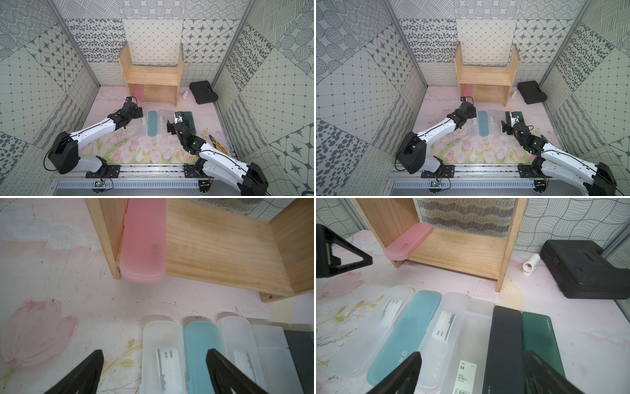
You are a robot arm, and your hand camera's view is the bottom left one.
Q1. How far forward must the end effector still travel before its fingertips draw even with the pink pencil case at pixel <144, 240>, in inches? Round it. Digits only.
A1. 6

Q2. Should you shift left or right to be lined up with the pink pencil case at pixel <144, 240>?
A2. left

